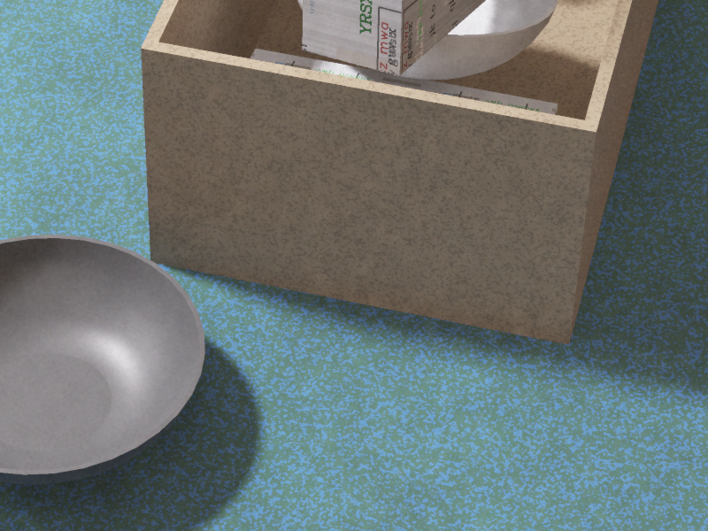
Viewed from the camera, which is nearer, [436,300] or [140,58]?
[436,300]

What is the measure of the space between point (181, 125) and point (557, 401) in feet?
0.887

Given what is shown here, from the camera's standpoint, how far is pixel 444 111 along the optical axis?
1371 mm

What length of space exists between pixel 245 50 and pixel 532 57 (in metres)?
0.192

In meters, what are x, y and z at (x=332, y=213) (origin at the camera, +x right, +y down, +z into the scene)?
(-0.013, -0.030, 1.447)

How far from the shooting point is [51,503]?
4.524ft

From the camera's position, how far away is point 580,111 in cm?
161.8

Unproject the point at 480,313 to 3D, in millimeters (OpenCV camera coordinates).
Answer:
(76, 29, 1475)

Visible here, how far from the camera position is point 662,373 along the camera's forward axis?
4.791 ft

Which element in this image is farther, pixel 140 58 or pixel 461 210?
pixel 140 58

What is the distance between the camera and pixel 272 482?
1394 mm

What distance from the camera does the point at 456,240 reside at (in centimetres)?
143.8

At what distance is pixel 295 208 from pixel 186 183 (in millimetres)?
66

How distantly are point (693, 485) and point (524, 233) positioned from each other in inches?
6.77

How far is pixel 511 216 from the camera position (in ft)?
4.638

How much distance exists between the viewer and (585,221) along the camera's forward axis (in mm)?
1407

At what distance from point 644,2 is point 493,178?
22.4 centimetres

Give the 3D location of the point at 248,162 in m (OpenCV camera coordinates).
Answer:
(-0.061, -0.060, 1.435)

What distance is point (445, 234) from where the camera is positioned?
143.7 cm

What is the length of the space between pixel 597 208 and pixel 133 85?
33.3 centimetres
